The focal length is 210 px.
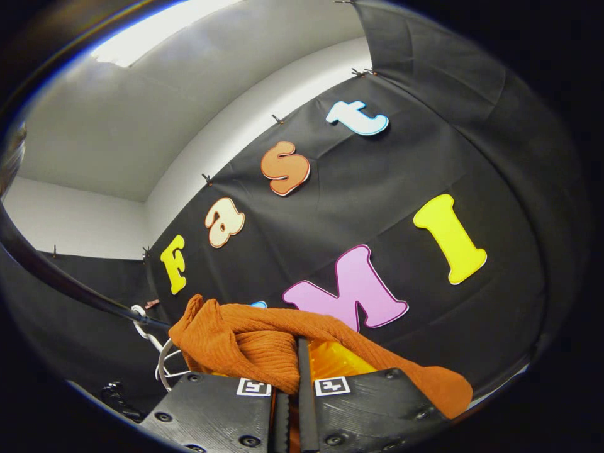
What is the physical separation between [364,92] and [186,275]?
54.95 inches

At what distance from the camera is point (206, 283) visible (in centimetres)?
84.4

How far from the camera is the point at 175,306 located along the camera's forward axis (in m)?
0.90

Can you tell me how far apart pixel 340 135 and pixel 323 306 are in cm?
73.2

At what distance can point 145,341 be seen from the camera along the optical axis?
69.7cm

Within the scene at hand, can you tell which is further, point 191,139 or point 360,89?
point 191,139

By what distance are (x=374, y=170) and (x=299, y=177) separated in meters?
0.29

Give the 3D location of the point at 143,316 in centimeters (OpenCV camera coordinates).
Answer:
(-22.4, 14.5, 19.3)

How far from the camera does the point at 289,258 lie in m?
0.70

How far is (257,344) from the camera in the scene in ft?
0.29

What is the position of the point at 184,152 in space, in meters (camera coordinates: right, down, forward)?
(-1.319, -0.966, 1.864)

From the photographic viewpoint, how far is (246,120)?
59.72 inches

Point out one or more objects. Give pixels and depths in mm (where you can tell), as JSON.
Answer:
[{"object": "hanger hook", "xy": [141, 314]}, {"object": "sweater", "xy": [257, 343], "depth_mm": 90}, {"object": "rail", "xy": [50, 279]}]

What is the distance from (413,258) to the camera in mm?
531

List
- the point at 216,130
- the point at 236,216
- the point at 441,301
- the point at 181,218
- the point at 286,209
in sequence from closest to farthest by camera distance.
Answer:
the point at 441,301
the point at 286,209
the point at 236,216
the point at 181,218
the point at 216,130

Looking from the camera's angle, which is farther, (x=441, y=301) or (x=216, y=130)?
(x=216, y=130)

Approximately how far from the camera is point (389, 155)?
0.64 meters

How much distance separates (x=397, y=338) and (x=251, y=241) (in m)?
0.68
